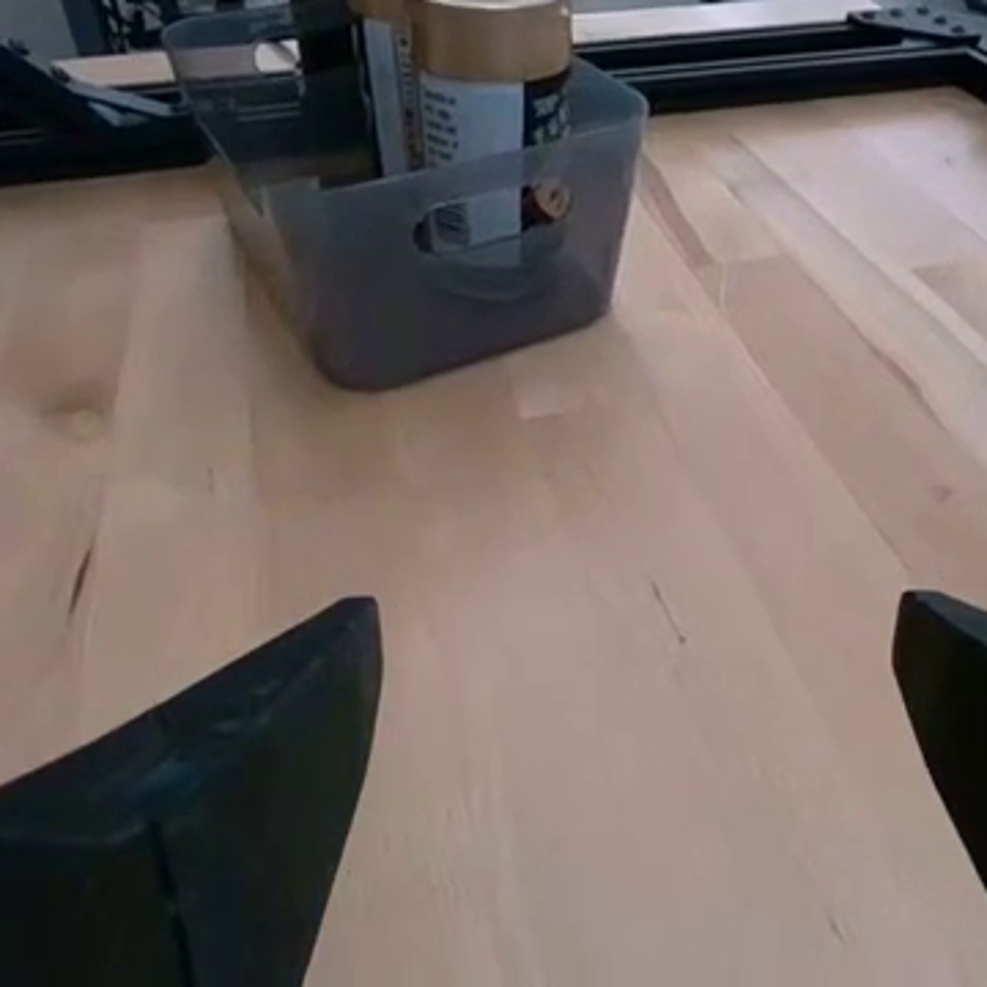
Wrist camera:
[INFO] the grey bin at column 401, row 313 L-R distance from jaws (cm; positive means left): 6
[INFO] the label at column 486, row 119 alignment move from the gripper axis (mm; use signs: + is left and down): (35, -69)
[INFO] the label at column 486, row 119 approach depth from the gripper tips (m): 0.25
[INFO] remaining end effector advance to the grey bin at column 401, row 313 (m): 0.22
